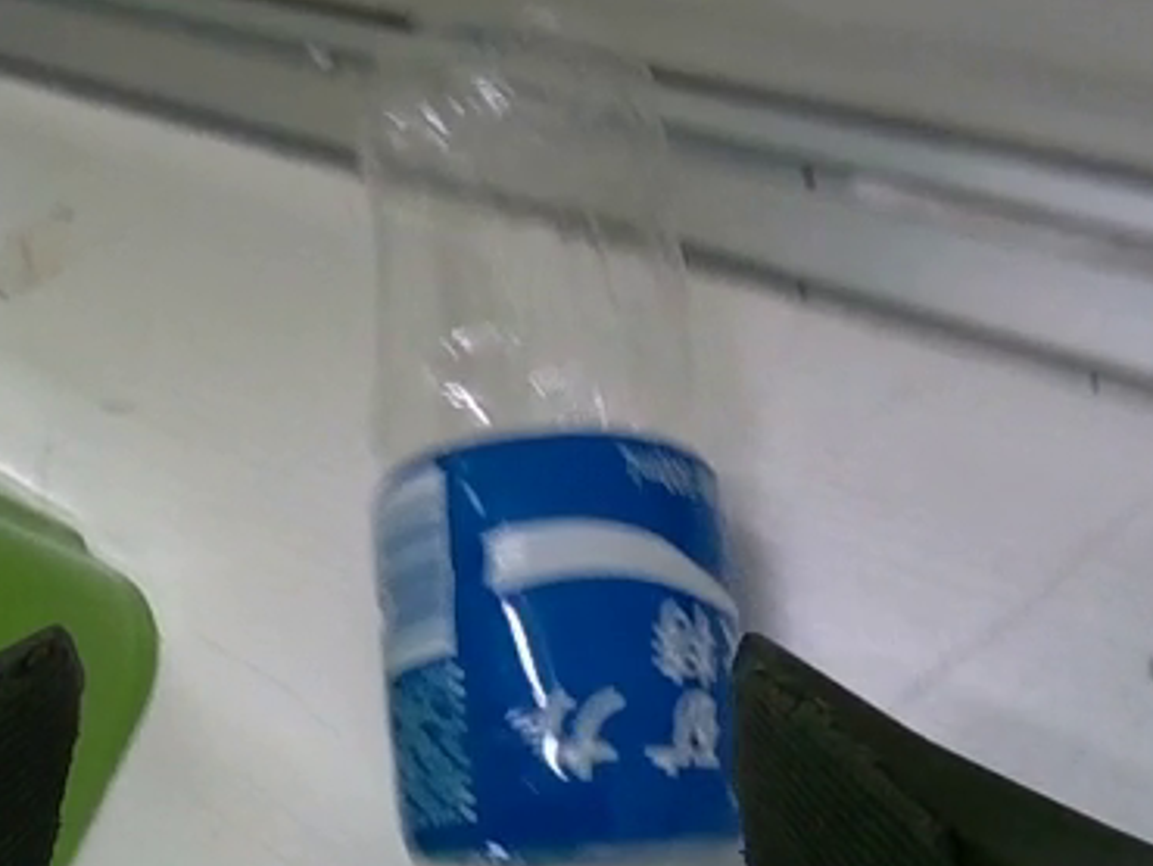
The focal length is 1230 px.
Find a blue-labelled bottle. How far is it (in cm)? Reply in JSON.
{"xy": [559, 615], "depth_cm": 19.7}
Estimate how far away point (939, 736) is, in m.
0.224
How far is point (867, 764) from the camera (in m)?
0.101
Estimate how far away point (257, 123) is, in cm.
34.7
